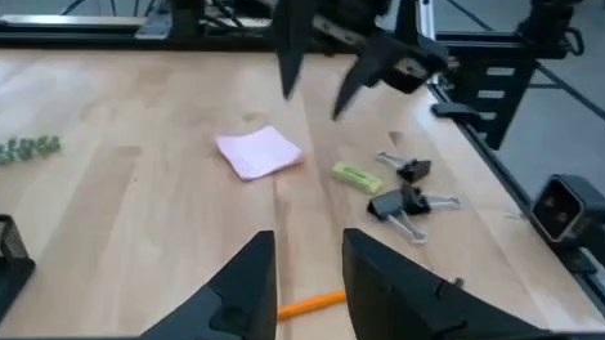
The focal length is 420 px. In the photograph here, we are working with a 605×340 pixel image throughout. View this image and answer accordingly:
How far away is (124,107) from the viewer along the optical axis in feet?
1.66

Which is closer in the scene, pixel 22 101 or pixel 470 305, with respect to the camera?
pixel 470 305

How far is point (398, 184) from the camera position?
42.2cm

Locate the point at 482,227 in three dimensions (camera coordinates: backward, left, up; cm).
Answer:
(-38.1, -15.7, -5.1)

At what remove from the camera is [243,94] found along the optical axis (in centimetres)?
55.5

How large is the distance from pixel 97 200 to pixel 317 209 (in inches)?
7.91

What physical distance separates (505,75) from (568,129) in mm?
1902

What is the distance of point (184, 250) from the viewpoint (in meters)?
0.33

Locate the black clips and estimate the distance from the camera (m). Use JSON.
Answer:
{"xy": [404, 197], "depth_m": 0.389}

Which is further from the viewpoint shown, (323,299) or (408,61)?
(408,61)

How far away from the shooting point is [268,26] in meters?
0.71

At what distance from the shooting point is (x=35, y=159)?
1.332 ft

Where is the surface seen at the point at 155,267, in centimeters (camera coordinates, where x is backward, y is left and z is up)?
(-31.2, 11.4, -7.5)

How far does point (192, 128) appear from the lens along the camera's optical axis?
1.569ft

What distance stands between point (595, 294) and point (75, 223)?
0.42 meters

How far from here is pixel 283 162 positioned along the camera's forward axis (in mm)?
432

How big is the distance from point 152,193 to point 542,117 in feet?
8.29

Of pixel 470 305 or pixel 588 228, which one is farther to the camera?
pixel 588 228
